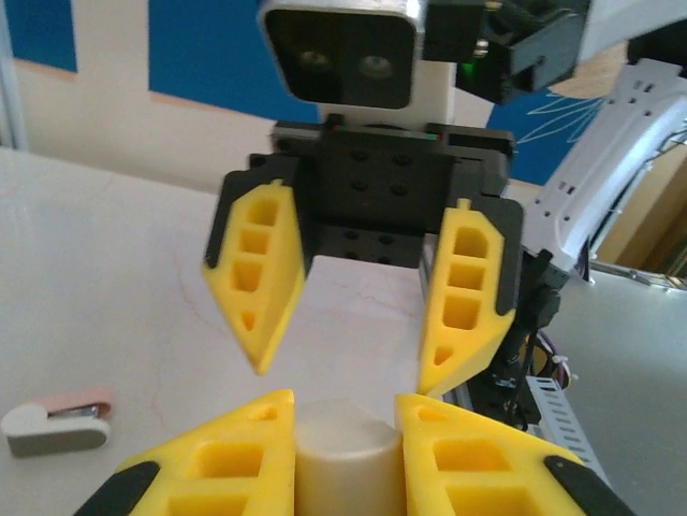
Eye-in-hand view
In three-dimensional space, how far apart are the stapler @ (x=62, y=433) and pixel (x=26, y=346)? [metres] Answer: 0.125 m
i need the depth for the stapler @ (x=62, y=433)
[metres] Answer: 0.292 m
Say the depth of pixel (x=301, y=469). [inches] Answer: 2.5 in
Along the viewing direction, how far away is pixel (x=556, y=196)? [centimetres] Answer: 40.3 cm
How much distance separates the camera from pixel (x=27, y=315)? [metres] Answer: 0.400 m
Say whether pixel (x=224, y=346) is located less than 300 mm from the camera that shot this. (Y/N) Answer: N
